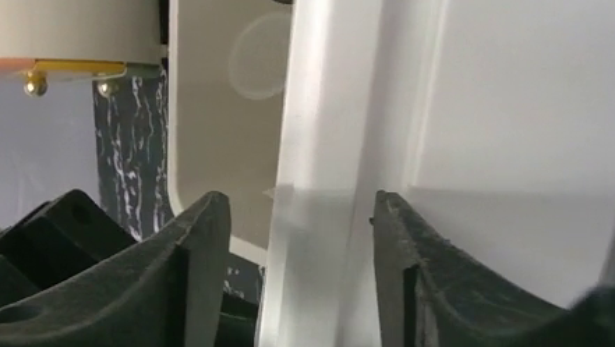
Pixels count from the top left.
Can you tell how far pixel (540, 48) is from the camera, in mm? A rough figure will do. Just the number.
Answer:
140
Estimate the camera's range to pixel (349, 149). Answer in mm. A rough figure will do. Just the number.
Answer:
147
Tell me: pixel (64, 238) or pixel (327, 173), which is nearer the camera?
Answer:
pixel (327, 173)
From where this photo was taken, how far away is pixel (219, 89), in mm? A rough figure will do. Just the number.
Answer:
410
